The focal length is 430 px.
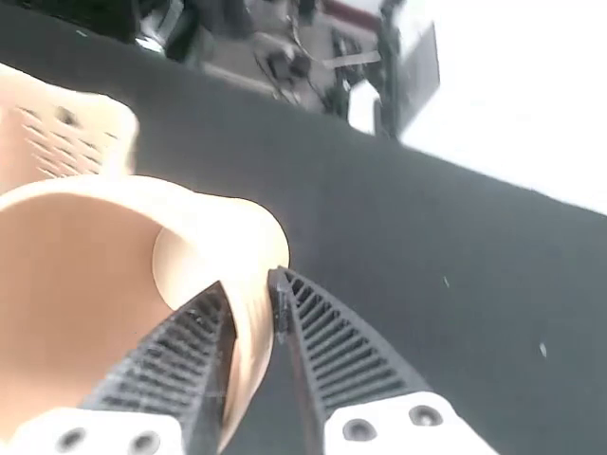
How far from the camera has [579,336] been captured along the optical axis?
460mm

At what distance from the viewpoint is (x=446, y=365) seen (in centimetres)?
39.8

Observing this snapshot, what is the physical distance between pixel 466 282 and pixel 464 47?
779mm

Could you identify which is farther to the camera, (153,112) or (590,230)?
(590,230)

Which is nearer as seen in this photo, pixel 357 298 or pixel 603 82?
pixel 357 298

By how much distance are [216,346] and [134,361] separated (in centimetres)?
1.8

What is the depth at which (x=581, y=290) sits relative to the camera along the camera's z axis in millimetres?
489

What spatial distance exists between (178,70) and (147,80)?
35 millimetres

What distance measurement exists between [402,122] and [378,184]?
0.70 metres

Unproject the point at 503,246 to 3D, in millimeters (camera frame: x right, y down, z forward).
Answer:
(228, 29, 480)

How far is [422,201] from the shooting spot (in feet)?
1.55

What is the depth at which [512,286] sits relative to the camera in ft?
1.51

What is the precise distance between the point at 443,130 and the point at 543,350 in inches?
27.68

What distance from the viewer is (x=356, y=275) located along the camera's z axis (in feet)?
1.34

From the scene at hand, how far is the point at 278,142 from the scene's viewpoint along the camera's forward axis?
0.45 m

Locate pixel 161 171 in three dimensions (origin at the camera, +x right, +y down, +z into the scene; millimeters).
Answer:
(-124, -46, 392)

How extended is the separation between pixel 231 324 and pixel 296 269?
11.15 inches

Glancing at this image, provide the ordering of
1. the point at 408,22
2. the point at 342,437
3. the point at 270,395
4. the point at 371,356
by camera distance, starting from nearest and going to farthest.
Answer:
the point at 342,437 → the point at 371,356 → the point at 270,395 → the point at 408,22

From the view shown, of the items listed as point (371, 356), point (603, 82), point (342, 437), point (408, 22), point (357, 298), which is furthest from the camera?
point (408, 22)

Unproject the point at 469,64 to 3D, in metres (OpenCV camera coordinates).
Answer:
(0.399, -0.362, 1.002)

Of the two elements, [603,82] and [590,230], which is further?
[603,82]

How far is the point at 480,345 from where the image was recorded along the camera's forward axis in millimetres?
418

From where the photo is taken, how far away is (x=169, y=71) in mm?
442
